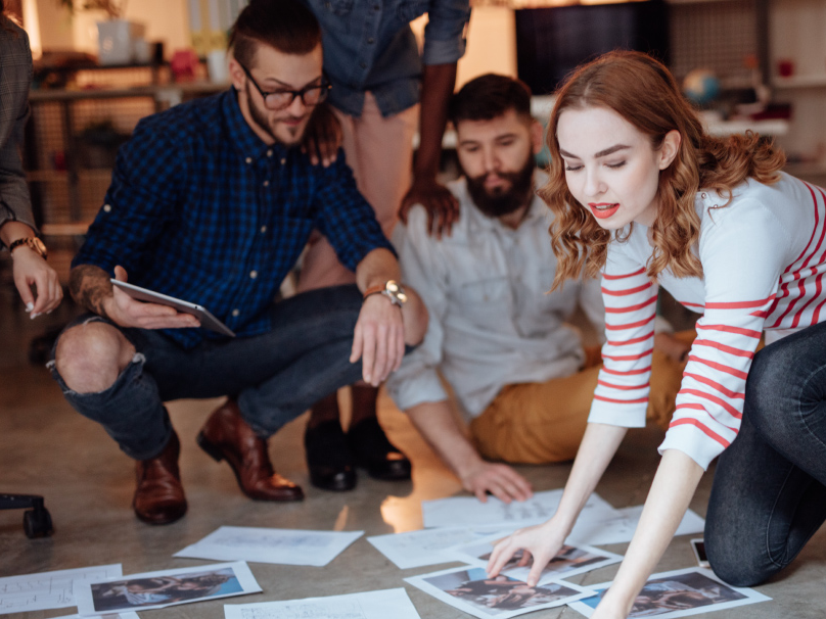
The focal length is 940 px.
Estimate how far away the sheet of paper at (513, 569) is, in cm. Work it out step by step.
Opposite edges: (451, 550), (620, 561)
True size ≈ 30.3 cm
Size in pixels = √((620 − 451)² + (561 − 550)²) = 169 px
Depth = focal length × true size ÷ size in pixels = 940 × 30.3 ÷ 169 = 168.5 cm
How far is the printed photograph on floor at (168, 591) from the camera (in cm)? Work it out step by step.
Opposite edges: (75, 599), (254, 578)
True size ≈ 31.1 cm
Size in pixels = √((254 − 75)² + (599 − 578)²) = 180 px
Depth = focal length × true size ÷ size in pixels = 940 × 31.1 ÷ 180 = 162.4 cm
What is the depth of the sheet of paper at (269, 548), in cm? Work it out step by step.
Opposite edges: (175, 556), (363, 532)
True size ≈ 36.8 cm
Size in pixels = √((363 − 175)² + (556 − 532)²) = 190 px
Depth = focal length × true size ÷ size in pixels = 940 × 36.8 ÷ 190 = 182.1 cm
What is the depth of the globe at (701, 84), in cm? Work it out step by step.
Opposite edges: (682, 86), (720, 86)
True size ≈ 20.5 cm
Size in pixels = 720 − 682 = 38 px
Depth = focal length × true size ÷ size in pixels = 940 × 20.5 ÷ 38 = 507.1 cm
